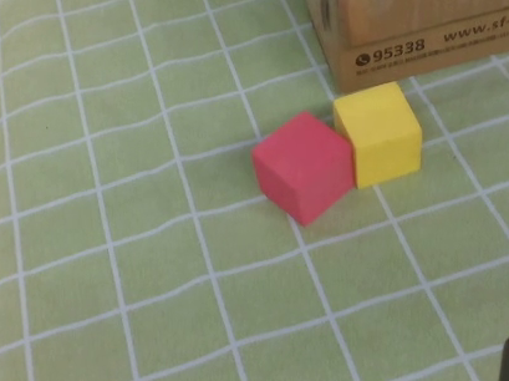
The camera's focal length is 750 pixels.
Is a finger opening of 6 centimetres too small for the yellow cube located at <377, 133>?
no
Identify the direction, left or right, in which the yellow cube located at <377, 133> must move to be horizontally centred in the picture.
left
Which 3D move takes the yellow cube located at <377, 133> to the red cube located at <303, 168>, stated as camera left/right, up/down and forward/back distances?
left 4.0 centimetres, down 1.9 centimetres, back 0.8 centimetres
